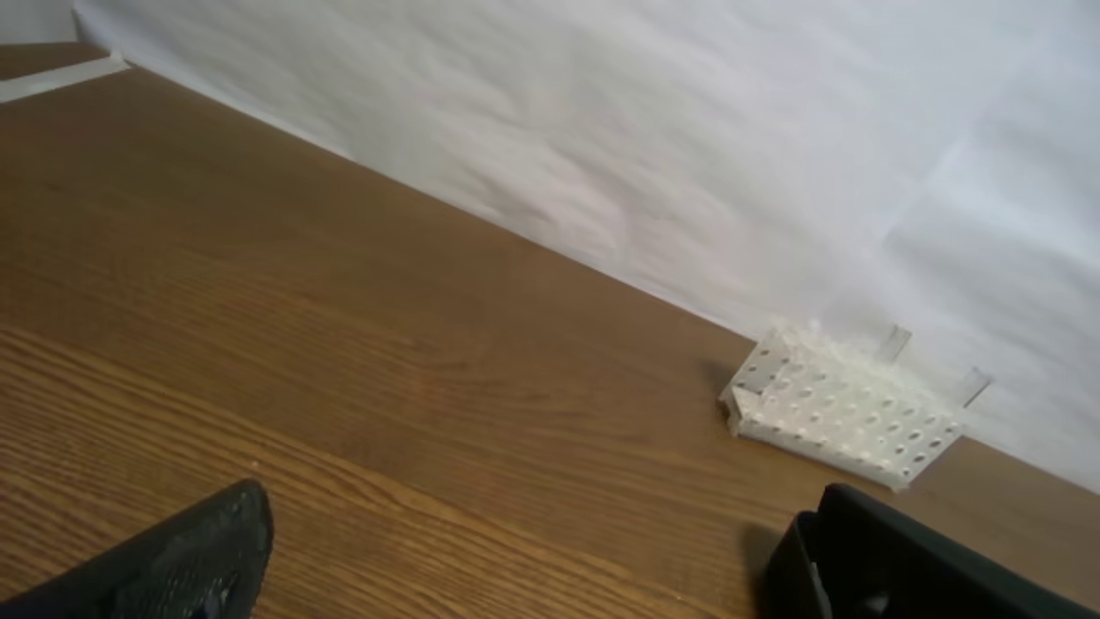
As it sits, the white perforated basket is 92 mm tall.
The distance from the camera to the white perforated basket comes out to 454 mm.
